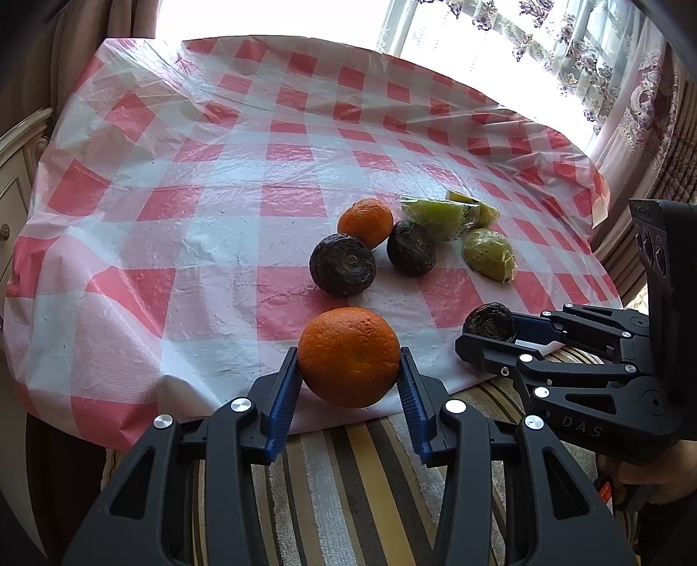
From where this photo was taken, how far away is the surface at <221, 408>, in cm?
7.1 centimeters.
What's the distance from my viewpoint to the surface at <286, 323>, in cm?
15.0 centimeters or so.
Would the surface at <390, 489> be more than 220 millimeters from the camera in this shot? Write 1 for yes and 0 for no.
0
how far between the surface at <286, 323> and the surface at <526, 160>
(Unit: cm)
65.8 centimeters
